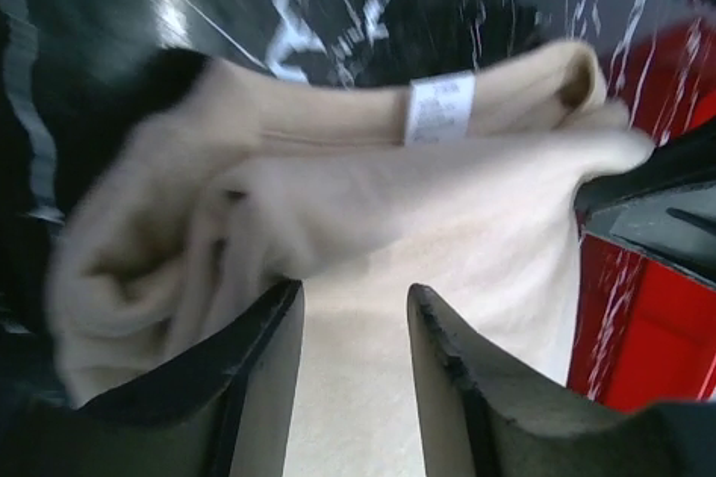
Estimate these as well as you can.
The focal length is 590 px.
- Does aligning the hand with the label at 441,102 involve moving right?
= Yes
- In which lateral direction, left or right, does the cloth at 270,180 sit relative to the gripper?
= left
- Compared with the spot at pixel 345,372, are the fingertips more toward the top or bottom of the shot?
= Top
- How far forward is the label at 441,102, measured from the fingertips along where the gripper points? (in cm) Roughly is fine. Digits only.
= 5
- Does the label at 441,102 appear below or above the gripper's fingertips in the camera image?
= Above
